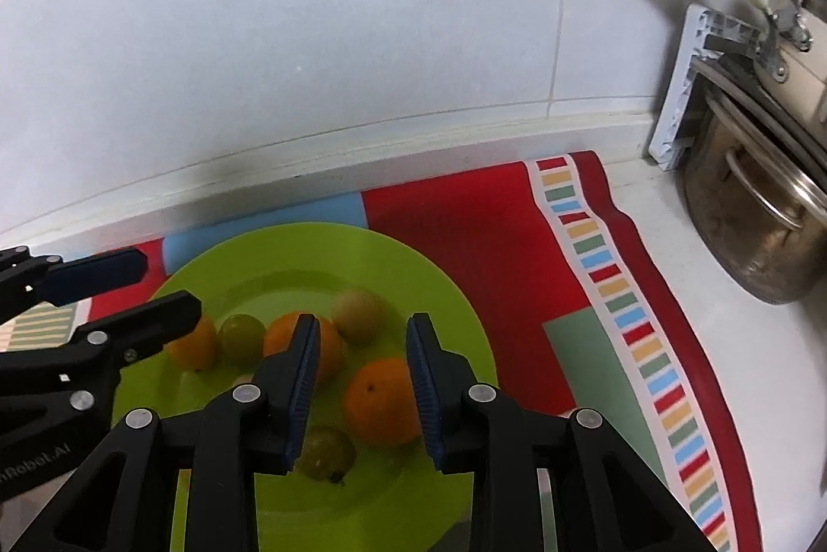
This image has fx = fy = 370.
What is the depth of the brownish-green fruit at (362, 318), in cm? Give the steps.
Actual size ≈ 2.9 cm
Endpoints: (334, 302), (381, 330)
Apparent size = sqrt((381 - 334)^2 + (330 - 302)^2) = 55 px
Distance from the camera = focal length * actual size / apparent size = 370 * 2.9 / 55 = 19.5 cm
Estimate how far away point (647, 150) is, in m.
0.265
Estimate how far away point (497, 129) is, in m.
0.244
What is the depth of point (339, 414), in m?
0.163
